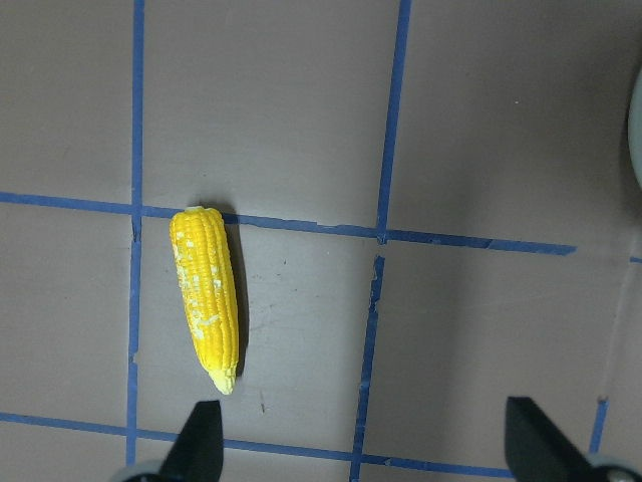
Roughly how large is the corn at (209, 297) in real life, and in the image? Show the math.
True span ≈ 18.0 cm
Edge pixels: (192, 208), (228, 393)
Apparent span = √((228 − 192)² + (393 − 208)²) = 188 px
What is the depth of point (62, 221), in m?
0.452
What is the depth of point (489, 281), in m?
0.445
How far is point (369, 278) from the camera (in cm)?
44.9
